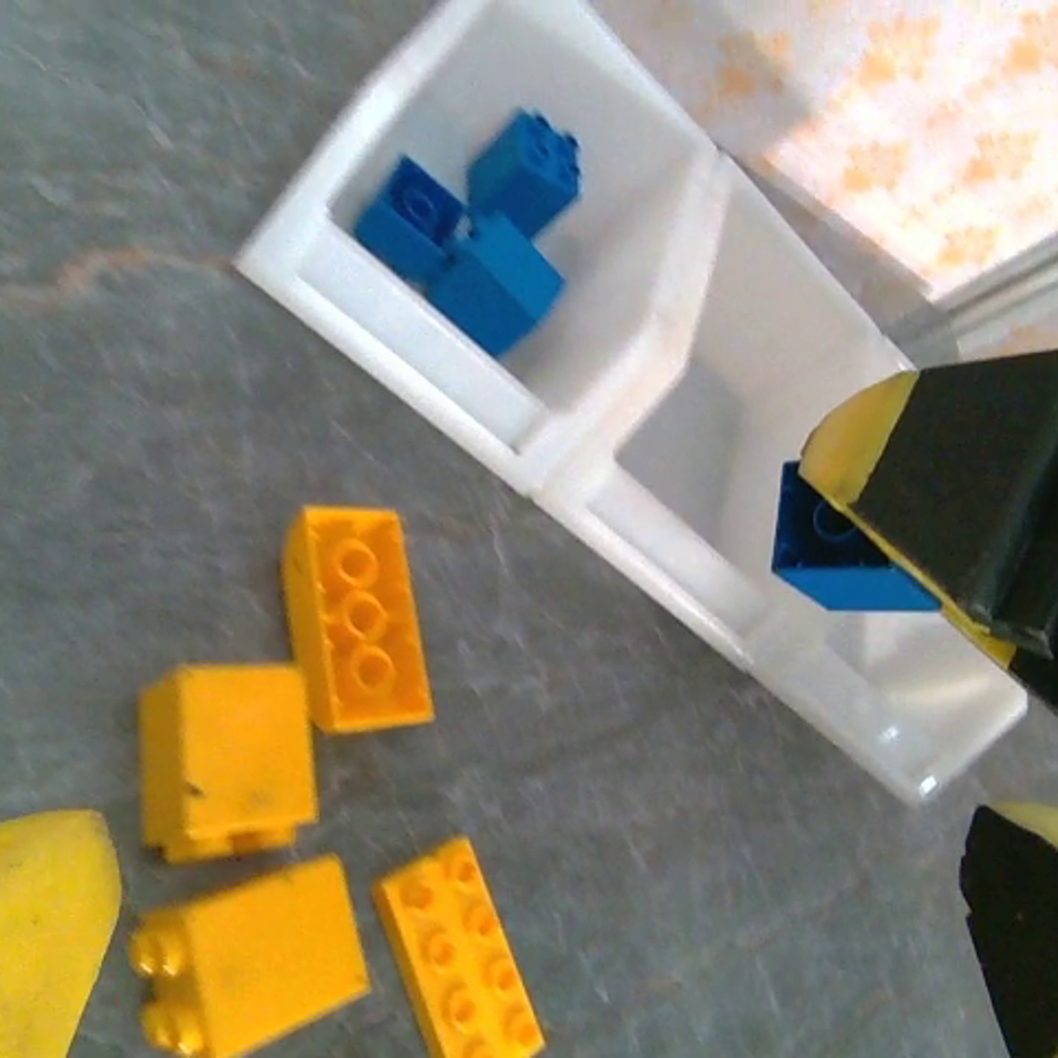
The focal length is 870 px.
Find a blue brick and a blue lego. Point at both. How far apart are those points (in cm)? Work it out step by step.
Blue brick: pixel (408, 225), depth ≈ 31.7 cm
Blue lego: pixel (525, 177), depth ≈ 35.0 cm
Offset across the image ≈ 5.3 cm
Depth offset = 35.0 - 31.7 = 3.3 cm
Total distance = √(offset across the image² + depth offset²) = √(5.3² + 3.3²) = 6.2 cm
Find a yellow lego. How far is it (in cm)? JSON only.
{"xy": [461, 979], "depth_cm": 24.4}
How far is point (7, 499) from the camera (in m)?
0.220
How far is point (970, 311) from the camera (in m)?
0.762
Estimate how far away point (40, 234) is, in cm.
25.0
